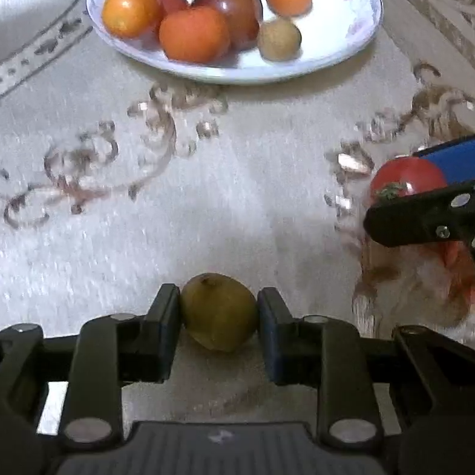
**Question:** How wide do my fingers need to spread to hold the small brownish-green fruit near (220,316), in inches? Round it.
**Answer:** 1 in.

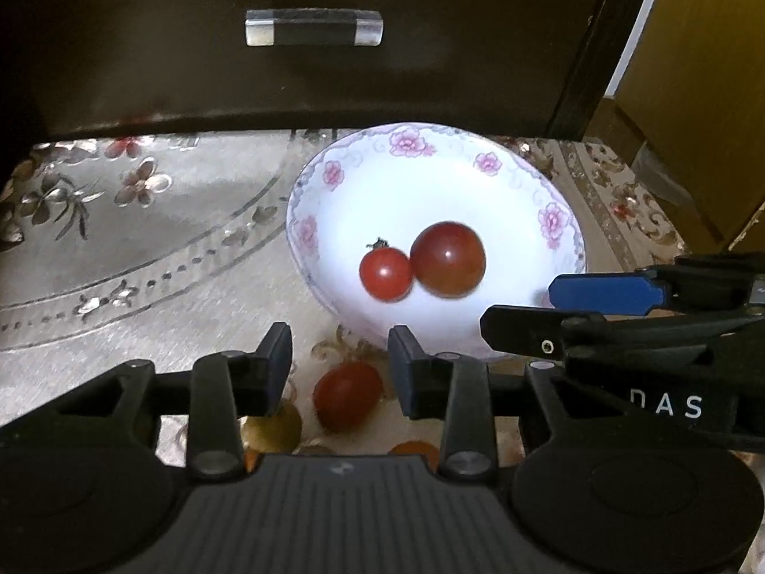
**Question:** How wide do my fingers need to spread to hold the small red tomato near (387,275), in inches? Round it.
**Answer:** 1 in.

